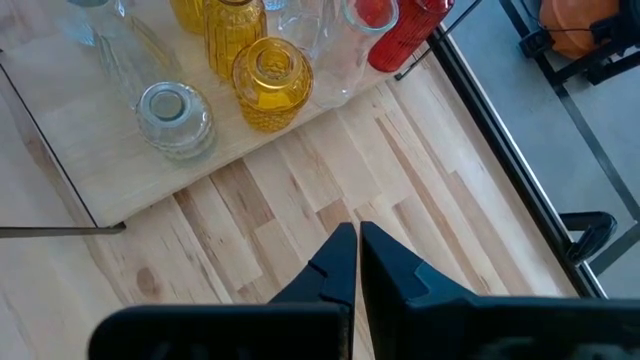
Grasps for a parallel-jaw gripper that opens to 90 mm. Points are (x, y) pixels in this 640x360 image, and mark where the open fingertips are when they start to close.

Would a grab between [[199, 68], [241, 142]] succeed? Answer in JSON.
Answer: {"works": false, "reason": "slips"}

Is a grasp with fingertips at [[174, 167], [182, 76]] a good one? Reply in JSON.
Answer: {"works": true}

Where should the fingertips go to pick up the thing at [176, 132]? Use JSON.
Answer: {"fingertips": [[133, 145], [221, 101]]}

